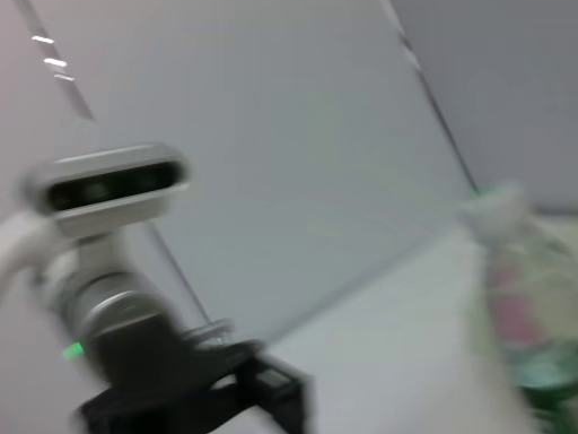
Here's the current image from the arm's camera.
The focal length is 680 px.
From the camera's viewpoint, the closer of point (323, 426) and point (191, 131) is point (323, 426).
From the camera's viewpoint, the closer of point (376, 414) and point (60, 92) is point (376, 414).
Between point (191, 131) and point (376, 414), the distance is 0.427 m.
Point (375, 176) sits 0.907 m from the camera.
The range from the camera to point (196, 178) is 0.844 m.
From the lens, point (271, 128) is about 0.863 m away.
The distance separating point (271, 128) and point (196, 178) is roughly 0.113 m.
